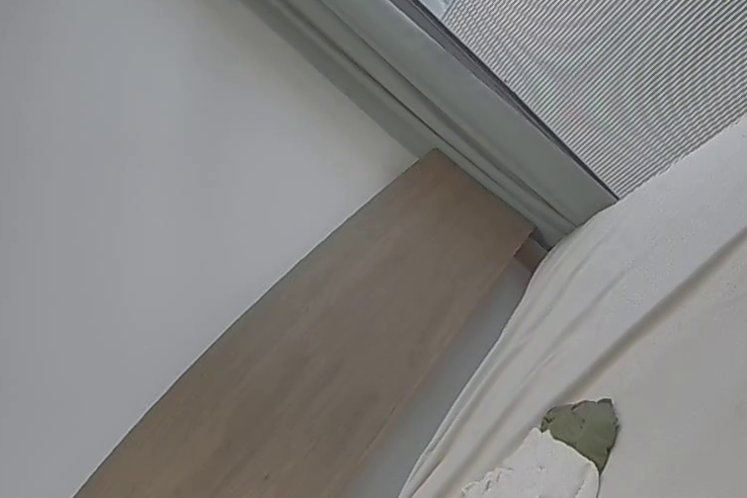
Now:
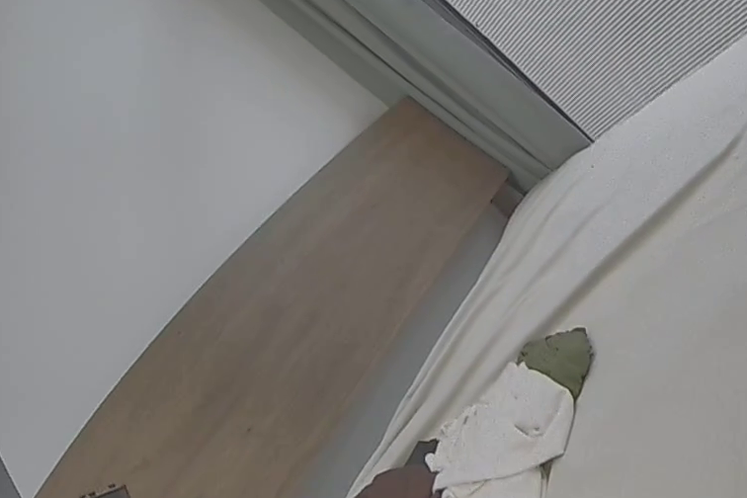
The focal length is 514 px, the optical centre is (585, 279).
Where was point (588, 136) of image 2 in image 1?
[613, 194]
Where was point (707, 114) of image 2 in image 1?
[735, 181]
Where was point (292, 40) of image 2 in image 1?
[325, 88]
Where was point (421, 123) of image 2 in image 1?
[448, 175]
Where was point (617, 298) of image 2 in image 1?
[642, 370]
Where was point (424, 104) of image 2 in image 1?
[452, 157]
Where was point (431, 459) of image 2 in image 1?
out of view
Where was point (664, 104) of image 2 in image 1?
[690, 166]
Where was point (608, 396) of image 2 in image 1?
[633, 473]
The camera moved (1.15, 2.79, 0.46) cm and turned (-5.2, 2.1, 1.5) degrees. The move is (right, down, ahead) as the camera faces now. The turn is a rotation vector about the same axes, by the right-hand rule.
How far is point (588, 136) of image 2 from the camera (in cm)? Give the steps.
In image 1: (613, 194)
Lens distortion: small
Corrected for the turn = (613, 194) rotated by (5.2, -2.1, -1.5) degrees = (592, 145)
Parallax in y = 145 - 136 = 9 px, too small to triangulate
Depth by eye ≈ 142.7 cm
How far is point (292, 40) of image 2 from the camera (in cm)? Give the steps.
In image 1: (325, 88)
Lens distortion: too large to triangulate
Depth by eye ≈ 130.9 cm
